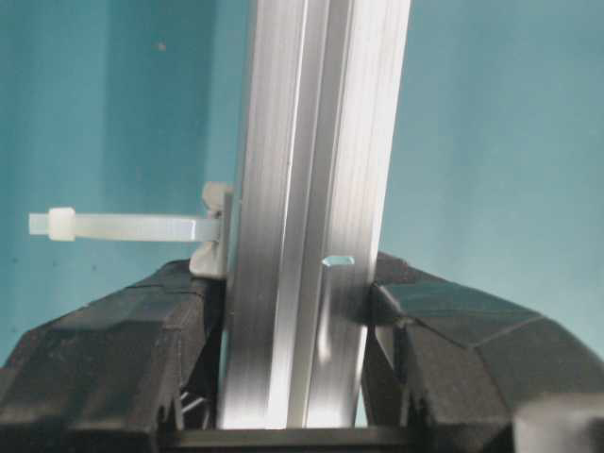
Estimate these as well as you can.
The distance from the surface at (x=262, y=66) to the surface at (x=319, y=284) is 0.044 m.
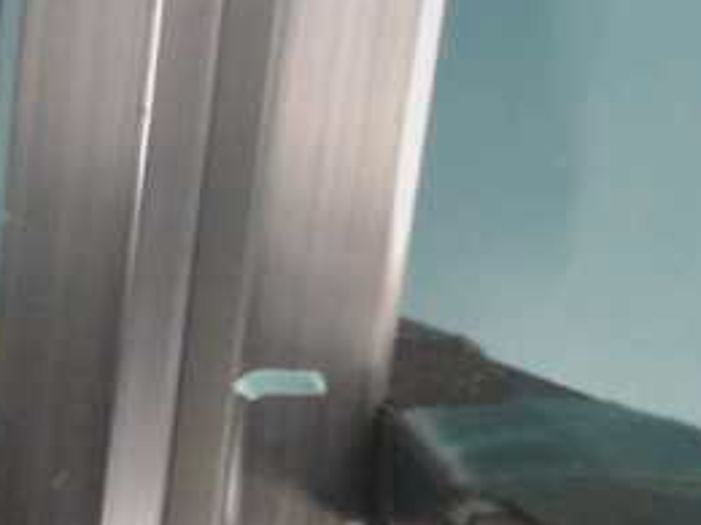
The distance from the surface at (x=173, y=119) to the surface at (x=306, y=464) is 0.026 m.
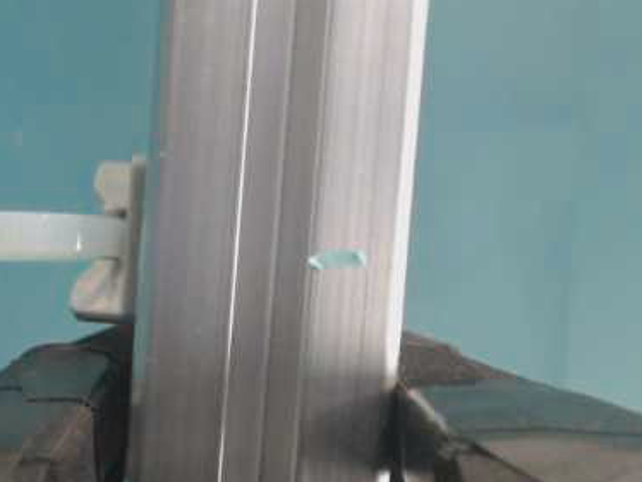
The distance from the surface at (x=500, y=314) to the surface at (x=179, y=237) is 0.387 m.
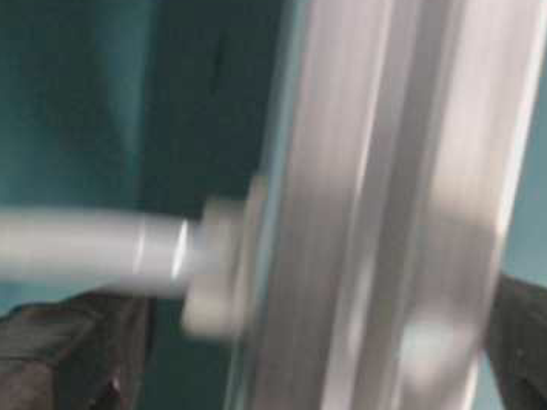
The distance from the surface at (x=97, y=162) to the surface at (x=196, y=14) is 0.032 m.
